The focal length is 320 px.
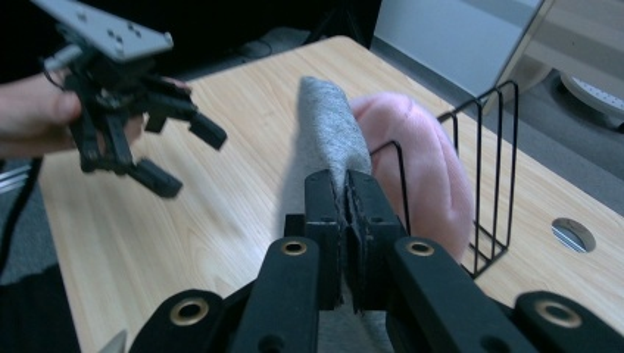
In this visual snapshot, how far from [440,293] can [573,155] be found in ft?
5.603

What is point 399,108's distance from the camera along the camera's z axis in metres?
0.218

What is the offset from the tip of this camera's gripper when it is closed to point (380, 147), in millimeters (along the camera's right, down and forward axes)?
(43, -28, 128)

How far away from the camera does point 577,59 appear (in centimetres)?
114.2

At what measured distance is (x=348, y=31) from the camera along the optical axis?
156.1cm

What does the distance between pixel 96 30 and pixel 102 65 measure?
0.083 feet

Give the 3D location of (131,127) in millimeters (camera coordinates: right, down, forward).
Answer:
(-170, -46, 301)

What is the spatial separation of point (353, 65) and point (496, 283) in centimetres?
45.1

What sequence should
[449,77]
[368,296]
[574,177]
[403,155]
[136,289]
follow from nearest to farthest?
[368,296] → [403,155] → [136,289] → [574,177] → [449,77]

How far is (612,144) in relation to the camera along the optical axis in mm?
1411

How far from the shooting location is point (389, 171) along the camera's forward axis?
0.806 ft

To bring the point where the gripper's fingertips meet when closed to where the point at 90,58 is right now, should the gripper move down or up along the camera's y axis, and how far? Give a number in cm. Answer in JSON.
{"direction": "up", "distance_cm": 9.7}

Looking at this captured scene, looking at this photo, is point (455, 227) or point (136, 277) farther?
point (136, 277)

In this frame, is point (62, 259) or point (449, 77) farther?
point (449, 77)

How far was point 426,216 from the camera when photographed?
9.64 inches

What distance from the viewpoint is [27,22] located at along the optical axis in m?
1.117

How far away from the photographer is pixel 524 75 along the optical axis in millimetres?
1470

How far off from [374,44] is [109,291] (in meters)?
1.824

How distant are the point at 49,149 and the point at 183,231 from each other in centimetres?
15.1

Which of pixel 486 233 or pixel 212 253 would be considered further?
pixel 486 233

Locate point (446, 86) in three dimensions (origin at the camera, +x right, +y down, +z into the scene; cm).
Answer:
(67.2, -44.9, 158.4)

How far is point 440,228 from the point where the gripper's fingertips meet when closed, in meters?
0.162

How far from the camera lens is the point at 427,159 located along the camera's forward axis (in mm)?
222

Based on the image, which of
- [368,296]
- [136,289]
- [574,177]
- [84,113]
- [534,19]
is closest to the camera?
[368,296]

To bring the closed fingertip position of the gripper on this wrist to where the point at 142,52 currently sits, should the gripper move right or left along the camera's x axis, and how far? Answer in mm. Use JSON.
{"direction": "left", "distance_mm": 148}

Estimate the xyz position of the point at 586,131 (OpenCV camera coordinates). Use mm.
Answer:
(1268, -206, 1463)

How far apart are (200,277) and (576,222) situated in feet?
1.535
